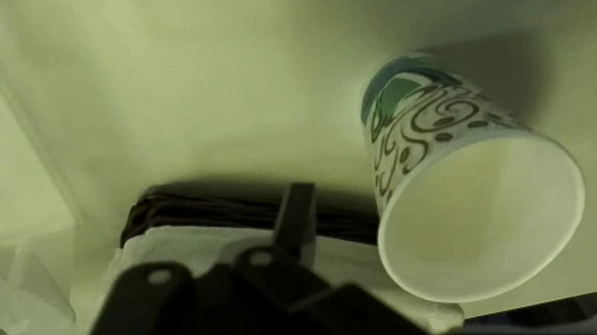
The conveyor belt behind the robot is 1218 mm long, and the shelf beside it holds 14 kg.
Q: depth check: the coffee cup at x=470, y=191 vs the cloth-lined dark basket at x=195, y=210, which is farther
A: cloth-lined dark basket
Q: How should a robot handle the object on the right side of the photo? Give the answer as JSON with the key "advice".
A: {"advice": "Grip it gently by the side so the thin wall isn't crushed"}
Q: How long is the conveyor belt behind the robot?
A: 1218 mm
Q: Order the surface at x=319, y=264 and the surface at x=537, y=315 by distance to the camera: which is closest?
A: surface at x=319, y=264
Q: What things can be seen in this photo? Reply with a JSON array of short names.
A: ["patterned cup", "dark basket with white cloth", "black gripper", "pale surface"]
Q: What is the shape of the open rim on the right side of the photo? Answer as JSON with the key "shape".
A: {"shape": "round"}
